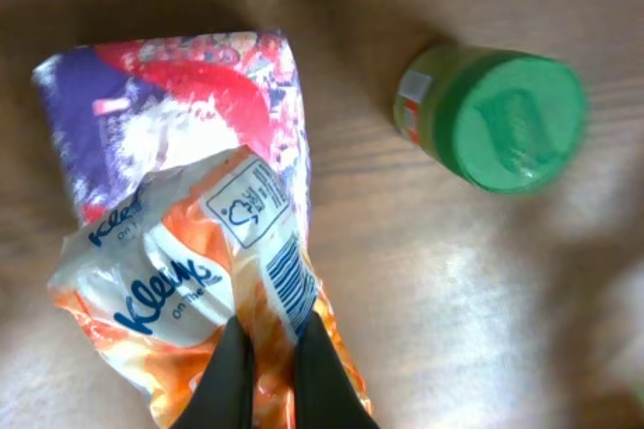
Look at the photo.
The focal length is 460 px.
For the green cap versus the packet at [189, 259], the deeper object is the green cap.
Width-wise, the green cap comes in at 7 cm.
